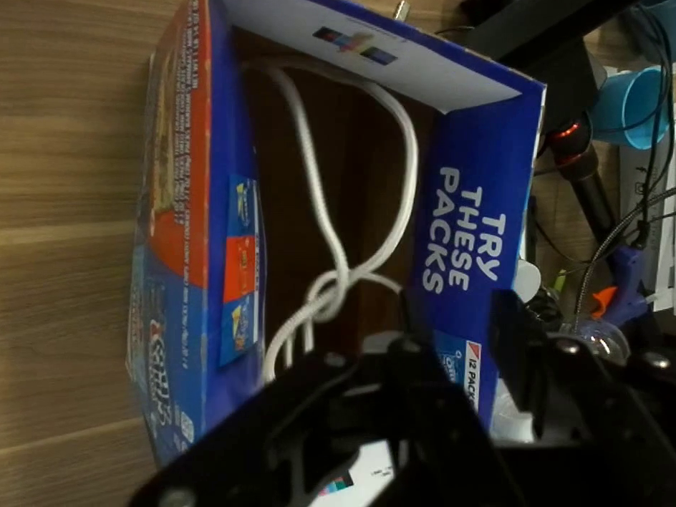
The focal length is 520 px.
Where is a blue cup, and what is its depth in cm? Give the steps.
Position in the image: (629, 90)
Edge pixels: (624, 145), (635, 72)
Apparent span = √((635 − 624)² + (145 − 72)²) = 74 px
Physical span ≈ 6.7 cm
Depth = focal length × physical span / apparent span = 520 × 6.7 / 74 = 47.1 cm
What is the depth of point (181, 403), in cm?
22.6
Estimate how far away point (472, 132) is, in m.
0.297
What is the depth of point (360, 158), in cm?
44.8
